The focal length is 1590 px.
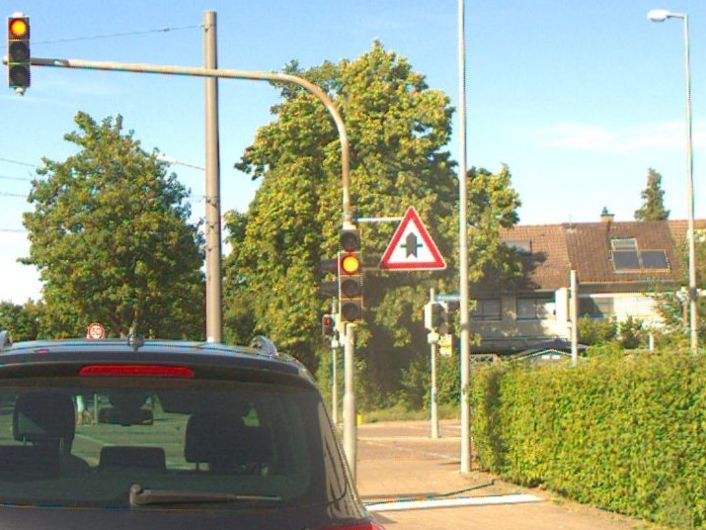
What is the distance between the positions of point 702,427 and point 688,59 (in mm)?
19427

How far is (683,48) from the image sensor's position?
108 ft

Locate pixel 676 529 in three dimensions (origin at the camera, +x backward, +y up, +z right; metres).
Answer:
(-15.11, -2.34, 2.98)

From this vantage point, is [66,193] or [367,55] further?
[66,193]

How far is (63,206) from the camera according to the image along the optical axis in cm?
6753

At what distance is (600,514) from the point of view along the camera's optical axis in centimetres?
1718

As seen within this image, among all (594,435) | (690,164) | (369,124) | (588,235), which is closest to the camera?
(594,435)

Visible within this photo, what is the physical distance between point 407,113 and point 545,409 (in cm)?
3140

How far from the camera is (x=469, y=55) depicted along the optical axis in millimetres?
24304

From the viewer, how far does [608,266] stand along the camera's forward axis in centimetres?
7488

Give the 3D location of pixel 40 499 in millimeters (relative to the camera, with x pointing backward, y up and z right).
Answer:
(-4674, -668, -930)

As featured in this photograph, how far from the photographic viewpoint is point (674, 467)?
15.3 m

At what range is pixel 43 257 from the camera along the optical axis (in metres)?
66.3

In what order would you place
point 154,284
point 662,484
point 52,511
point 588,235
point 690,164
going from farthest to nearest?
point 588,235 → point 154,284 → point 690,164 → point 662,484 → point 52,511

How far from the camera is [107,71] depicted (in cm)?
1966

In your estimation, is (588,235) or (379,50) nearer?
(379,50)

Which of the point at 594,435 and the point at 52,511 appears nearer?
the point at 52,511

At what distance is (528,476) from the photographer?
21152mm

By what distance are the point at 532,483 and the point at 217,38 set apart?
32713 millimetres

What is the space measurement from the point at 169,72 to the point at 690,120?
52.4ft

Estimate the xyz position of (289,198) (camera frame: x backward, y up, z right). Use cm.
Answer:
(-4927, 195, -194)

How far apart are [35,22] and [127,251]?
157 feet

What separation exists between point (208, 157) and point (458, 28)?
28.3 meters
